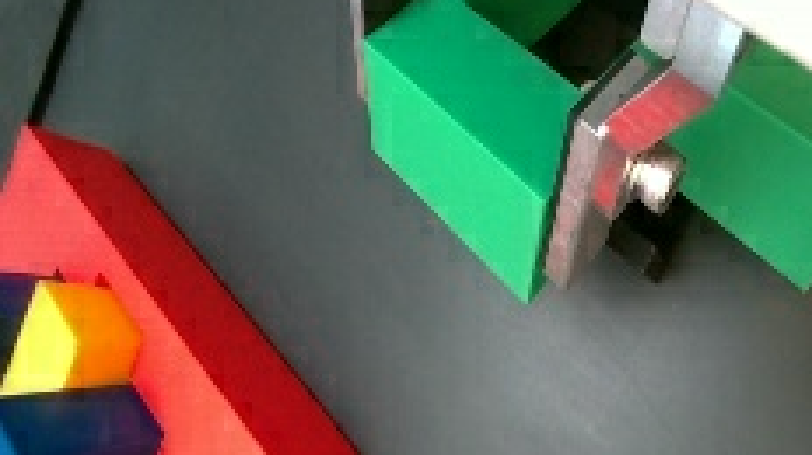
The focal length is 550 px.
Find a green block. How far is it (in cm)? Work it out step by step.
Location: (463, 110)
Opposite edges: (364, 50), (574, 90)
Apparent size = √((574 − 364)² + (90 − 50)²) = 214 px
Physical size ≈ 5.9 cm
Distance = focal length × physical size ÷ apparent size = 550 × 5.9 ÷ 214 = 15.2 cm
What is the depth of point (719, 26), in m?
0.094
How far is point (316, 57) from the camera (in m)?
0.282
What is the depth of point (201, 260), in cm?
30.5
